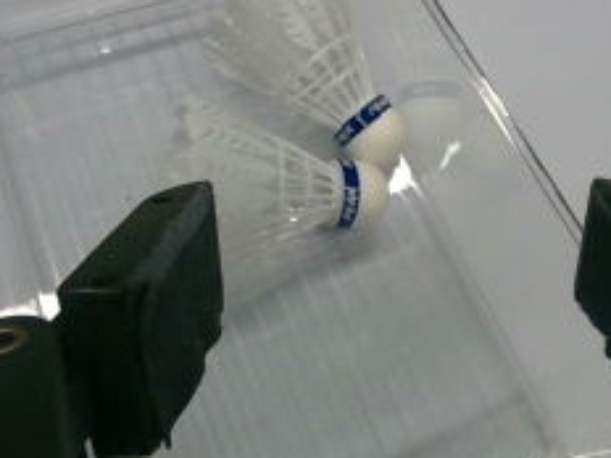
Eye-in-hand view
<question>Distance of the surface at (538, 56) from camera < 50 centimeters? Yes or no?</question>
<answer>yes</answer>
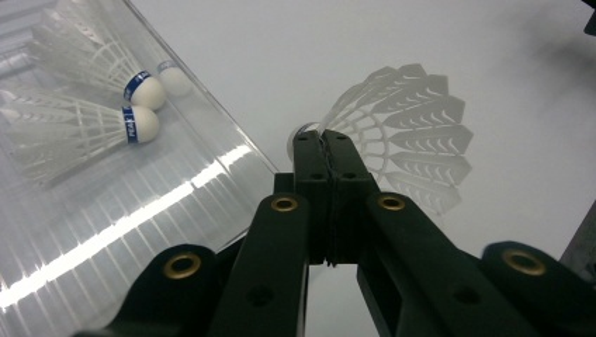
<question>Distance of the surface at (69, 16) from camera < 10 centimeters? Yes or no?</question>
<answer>no</answer>
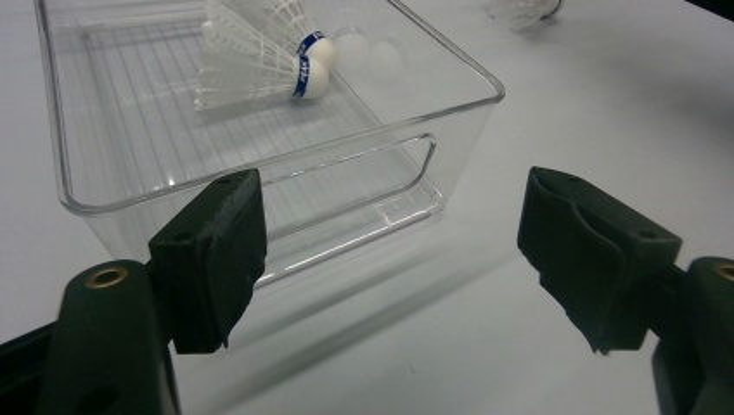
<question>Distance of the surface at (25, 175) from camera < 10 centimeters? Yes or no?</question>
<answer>no</answer>
